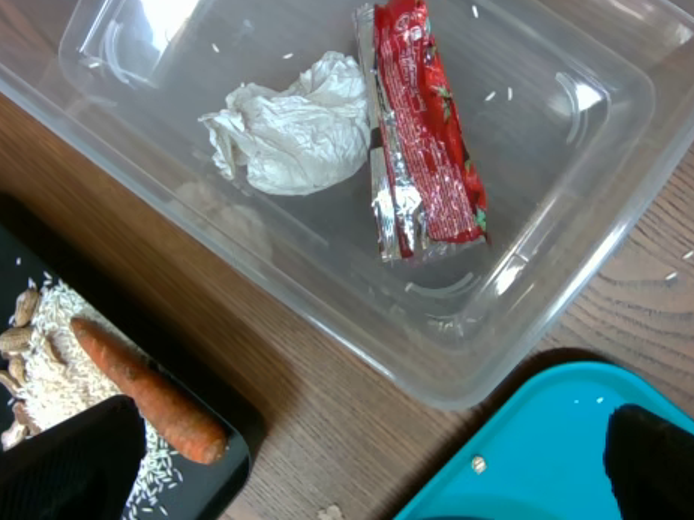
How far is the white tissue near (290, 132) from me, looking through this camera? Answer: 0.248 metres
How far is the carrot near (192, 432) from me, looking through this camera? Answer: 0.288 metres
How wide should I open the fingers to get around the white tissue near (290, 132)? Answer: 0.054 metres
